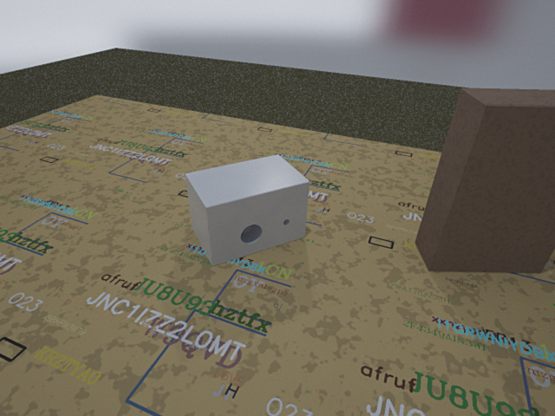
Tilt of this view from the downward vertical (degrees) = 56
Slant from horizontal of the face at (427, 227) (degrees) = 90
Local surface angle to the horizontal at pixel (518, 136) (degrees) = 90
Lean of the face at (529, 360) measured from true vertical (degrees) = 90
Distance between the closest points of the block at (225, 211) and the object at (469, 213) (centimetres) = 8.1
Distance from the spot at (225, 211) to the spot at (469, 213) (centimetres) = 14.7
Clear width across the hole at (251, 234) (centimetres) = 1.6
